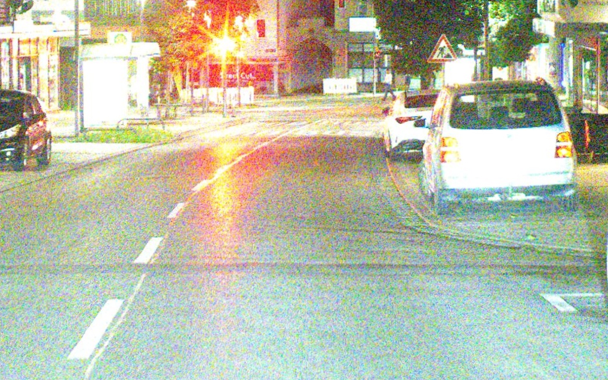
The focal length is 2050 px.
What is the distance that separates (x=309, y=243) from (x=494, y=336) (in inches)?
295

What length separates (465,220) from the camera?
24.2 metres

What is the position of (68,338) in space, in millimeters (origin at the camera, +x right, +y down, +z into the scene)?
(-1426, 894, 12441)

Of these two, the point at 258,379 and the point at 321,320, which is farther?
the point at 321,320

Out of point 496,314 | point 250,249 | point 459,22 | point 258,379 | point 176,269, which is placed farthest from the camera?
point 459,22

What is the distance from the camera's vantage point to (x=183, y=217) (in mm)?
23902

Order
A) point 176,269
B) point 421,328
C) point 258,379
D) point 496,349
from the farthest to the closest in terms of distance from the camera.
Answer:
point 176,269
point 421,328
point 496,349
point 258,379

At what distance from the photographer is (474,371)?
36.5 ft

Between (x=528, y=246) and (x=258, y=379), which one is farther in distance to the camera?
(x=528, y=246)

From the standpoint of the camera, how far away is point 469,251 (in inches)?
759

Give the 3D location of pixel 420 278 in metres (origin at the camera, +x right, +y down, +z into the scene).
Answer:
(0.94, 0.70, 16.47)

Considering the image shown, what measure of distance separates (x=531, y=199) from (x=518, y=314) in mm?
10891

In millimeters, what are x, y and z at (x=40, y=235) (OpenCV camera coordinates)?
(-2724, 470, 21173)

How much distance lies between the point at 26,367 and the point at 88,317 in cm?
246

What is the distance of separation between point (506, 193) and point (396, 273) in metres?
7.65

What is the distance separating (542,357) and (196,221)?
11709 mm

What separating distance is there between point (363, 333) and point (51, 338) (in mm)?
1941

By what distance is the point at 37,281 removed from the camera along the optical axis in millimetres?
15898

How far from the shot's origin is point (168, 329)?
12.9m

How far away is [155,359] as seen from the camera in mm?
11494

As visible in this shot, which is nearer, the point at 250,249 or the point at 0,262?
the point at 0,262

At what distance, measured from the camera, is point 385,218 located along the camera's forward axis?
971 inches

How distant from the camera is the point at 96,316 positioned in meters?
13.6
